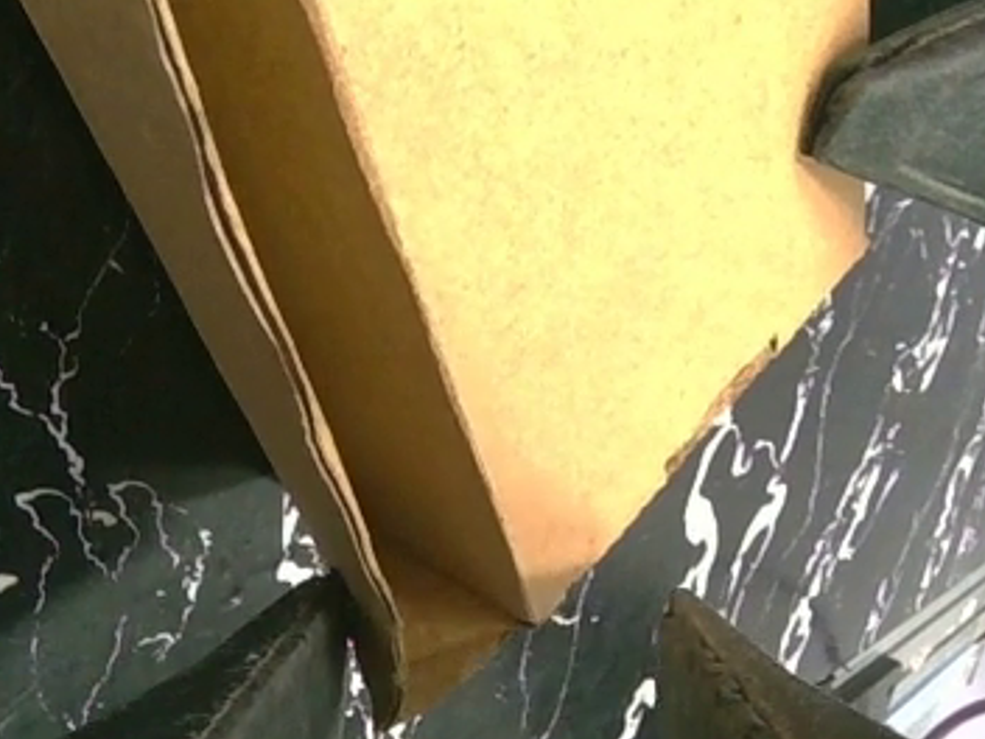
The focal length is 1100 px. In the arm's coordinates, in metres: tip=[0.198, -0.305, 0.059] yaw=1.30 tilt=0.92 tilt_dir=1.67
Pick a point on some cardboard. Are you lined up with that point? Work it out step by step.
Cardboard: pixel (446, 71)
Where the gripper would land if it went straight down: (281, 491)
Offset right in the picture ≈ -0.017 m (as if seen from straight overhead; perspective puts the point's pixel right of the landing spot)
Offset up in the picture ≈ 0.075 m
Picture right, in the arm's axes = (cos(yaw), sin(yaw)) = (cos(1.30), sin(1.30)) = (0.267, 0.964)
Picture up, in the arm's axes = (-sin(yaw), cos(yaw)) = (-0.964, 0.267)
Move = offset right * picture right + offset up * picture up = -0.017 * (0.267, 0.964) + 0.075 * (-0.964, 0.267) = (-0.077, 0.004) m
Goal = tip + move = (0.198, -0.305) + (-0.077, 0.004) = (0.121, -0.301) m
Length of the move = sqrt((-0.077)^2 + 0.004^2) = 0.077 m
Lined up (within 0.02 m)? 0.077 >= 0.02, so no
